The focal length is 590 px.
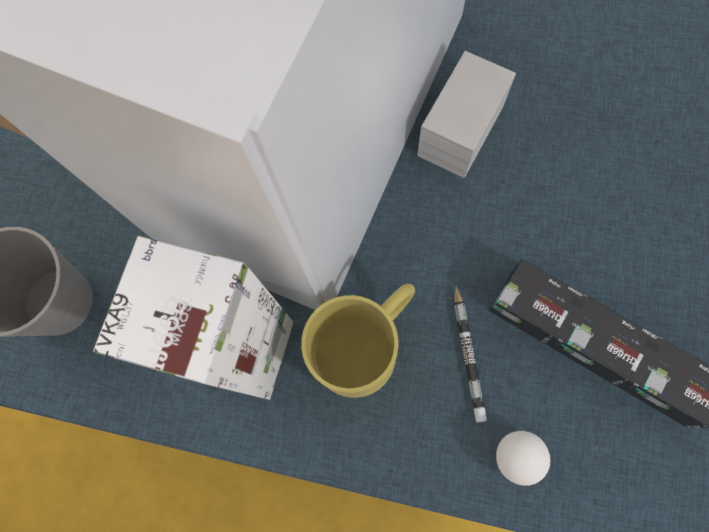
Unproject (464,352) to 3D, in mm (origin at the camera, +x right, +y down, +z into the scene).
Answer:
(98, 77, 526)

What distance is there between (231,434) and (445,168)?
0.318m

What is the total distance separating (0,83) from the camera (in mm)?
277

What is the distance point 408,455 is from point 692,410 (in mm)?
234

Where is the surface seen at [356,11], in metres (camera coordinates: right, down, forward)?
(0.001, -0.119, 0.277)

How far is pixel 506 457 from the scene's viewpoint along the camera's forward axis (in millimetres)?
475

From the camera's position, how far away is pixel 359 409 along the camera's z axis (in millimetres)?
524

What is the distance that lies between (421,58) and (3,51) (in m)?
0.334

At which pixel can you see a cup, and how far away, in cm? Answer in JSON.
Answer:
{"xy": [35, 287], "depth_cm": 56.2}

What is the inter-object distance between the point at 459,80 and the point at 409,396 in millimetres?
289

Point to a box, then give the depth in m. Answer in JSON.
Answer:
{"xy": [196, 319], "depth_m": 0.341}

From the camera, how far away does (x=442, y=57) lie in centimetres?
60.7

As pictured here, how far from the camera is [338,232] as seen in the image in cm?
44.0

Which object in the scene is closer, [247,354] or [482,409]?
[247,354]

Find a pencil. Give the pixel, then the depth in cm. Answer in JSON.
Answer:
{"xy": [469, 358], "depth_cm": 52.3}

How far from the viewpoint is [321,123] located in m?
0.293

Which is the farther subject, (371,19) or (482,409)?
(482,409)

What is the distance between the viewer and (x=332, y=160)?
1.121 ft

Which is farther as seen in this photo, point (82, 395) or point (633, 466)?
point (82, 395)

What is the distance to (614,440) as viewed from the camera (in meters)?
0.508
